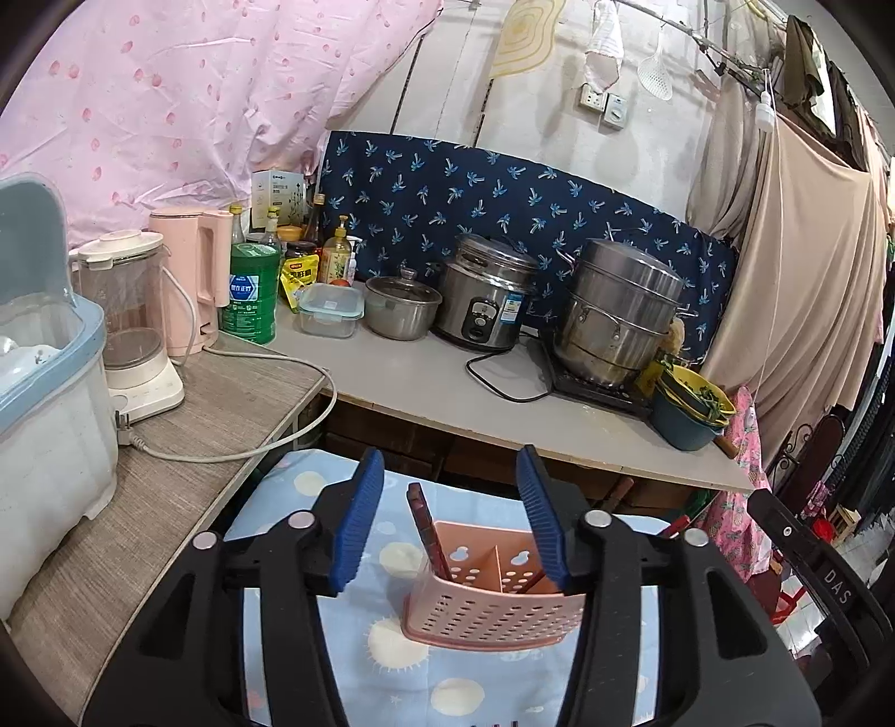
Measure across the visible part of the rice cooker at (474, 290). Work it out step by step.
True size ≈ 22.6 cm
Opposite edges: (440, 278), (525, 308)
Size in the image = √((525 - 440)² + (308 - 278)²) = 90 px
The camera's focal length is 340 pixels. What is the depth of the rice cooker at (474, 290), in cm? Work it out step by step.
Depth = focal length × true size / size in the image = 340 × 22.6 / 90 = 85.4 cm
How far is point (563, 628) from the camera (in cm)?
26.3
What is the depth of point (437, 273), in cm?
109.1
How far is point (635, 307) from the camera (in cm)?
67.0
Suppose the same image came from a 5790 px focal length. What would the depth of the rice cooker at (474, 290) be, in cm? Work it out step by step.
Depth = focal length × true size / size in the image = 5790 × 22.6 / 90 = 1453.9 cm
